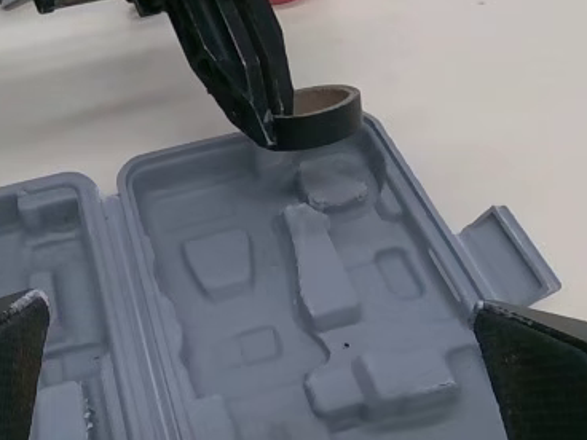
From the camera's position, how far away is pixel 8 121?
31.6 centimetres

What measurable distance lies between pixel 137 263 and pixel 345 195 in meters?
0.09

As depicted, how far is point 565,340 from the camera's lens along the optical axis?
0.08 metres

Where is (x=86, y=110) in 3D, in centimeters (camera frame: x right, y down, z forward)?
(-10.9, -5.8, 32.2)

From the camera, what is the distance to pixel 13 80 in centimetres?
33.7

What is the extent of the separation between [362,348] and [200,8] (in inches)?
5.36

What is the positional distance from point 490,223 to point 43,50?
0.868 ft

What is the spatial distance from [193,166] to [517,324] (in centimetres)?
19.9

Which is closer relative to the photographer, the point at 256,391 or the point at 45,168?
the point at 256,391

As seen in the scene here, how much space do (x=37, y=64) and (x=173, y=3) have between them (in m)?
0.15

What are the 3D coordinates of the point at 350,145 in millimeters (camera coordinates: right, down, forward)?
(25, -33, 291)

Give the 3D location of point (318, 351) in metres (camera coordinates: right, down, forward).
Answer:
(0.009, 0.049, 0.232)

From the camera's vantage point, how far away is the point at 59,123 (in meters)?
0.32

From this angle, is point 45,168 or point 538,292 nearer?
point 538,292

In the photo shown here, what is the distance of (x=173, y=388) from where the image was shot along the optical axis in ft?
0.68

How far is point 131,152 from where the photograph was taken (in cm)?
30.4

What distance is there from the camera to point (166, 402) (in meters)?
0.20

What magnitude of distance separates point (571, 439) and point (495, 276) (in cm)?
16.8

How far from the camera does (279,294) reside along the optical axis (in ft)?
0.81

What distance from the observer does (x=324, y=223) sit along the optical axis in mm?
262
